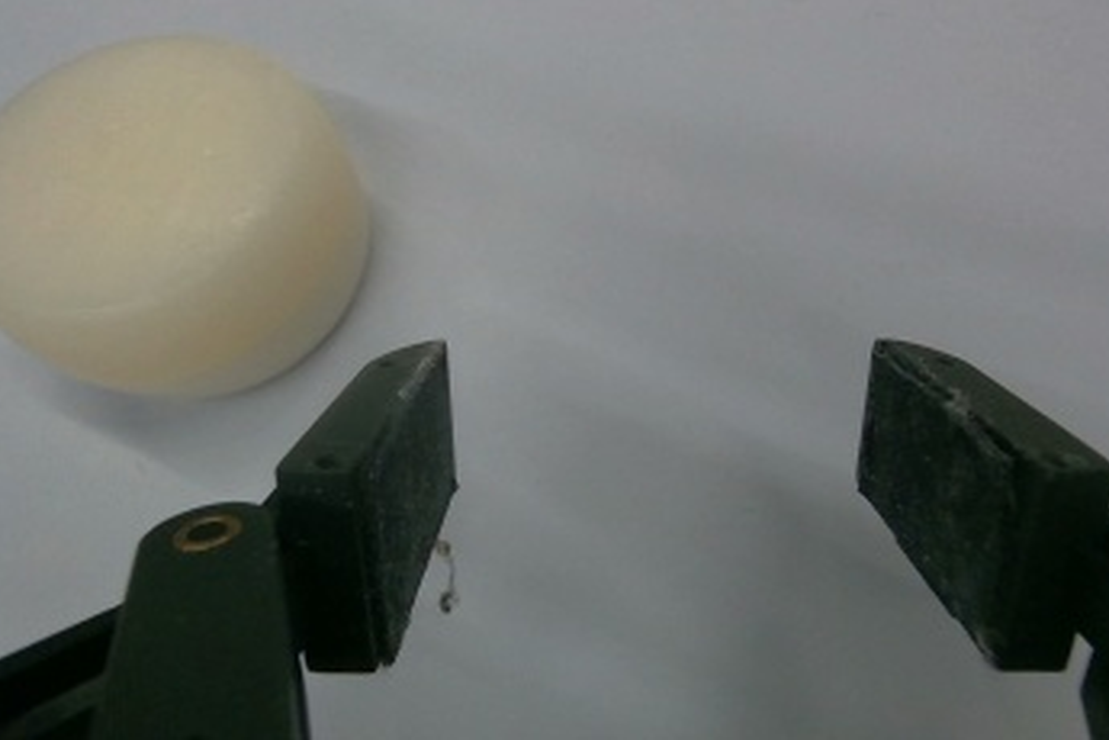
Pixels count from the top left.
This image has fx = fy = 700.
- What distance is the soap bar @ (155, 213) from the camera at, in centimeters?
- 11.1 centimeters
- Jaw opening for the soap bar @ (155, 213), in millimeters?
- 67 millimeters
